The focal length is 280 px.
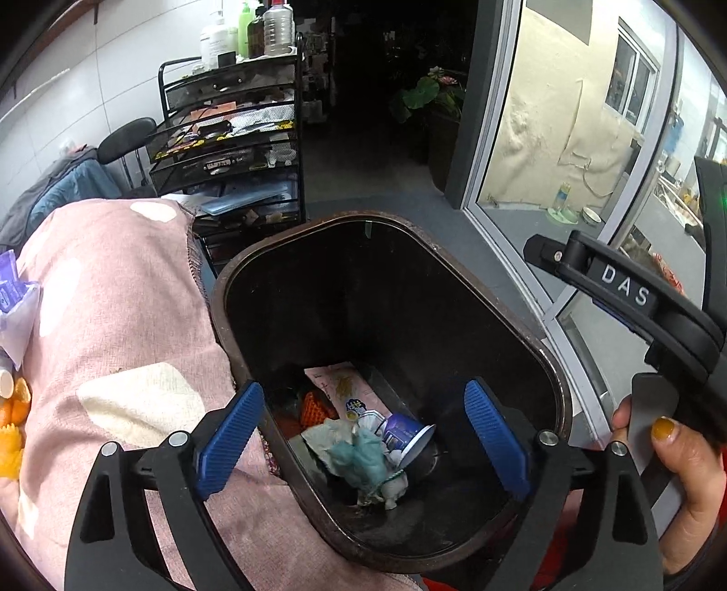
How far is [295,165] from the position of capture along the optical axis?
20.17 inches

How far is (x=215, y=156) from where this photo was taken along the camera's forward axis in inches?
17.86

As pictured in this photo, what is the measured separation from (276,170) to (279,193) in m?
0.127

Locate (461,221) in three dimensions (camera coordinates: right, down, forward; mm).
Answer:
(538, -410, 1440)

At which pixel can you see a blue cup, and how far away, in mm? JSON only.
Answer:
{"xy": [404, 431], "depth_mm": 362}

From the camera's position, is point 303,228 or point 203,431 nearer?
point 203,431

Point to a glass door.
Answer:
(567, 113)

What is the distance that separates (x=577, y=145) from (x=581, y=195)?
0.486 m

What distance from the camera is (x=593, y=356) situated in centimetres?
81.2

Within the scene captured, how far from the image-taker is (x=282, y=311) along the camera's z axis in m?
0.309

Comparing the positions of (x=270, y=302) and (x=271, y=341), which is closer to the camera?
(x=270, y=302)

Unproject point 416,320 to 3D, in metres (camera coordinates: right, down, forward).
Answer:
(0.062, 0.029, 0.324)

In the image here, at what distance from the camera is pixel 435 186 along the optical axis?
5.594 ft

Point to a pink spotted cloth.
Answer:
(113, 318)

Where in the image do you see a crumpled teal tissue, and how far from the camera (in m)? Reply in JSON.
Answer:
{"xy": [358, 460], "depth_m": 0.310}

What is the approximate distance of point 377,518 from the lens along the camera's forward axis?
28.8 cm

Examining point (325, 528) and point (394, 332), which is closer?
point (325, 528)

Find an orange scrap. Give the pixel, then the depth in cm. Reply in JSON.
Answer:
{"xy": [314, 407], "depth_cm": 40.4}

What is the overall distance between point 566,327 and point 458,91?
1764 mm

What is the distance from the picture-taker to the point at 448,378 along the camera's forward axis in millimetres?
314

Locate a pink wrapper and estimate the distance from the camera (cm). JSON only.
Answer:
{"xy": [336, 387], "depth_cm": 43.0}

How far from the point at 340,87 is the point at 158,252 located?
344.4cm

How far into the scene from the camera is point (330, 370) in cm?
44.8
